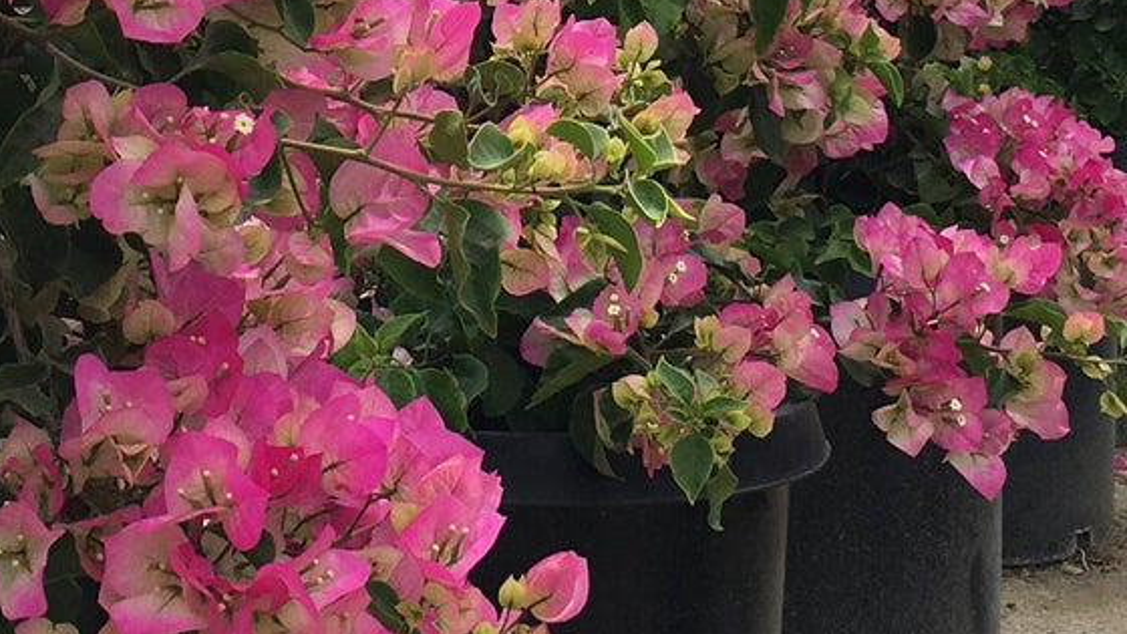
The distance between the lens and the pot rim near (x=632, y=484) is 286 cm.
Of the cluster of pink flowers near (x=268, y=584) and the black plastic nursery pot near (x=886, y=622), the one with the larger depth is the black plastic nursery pot.
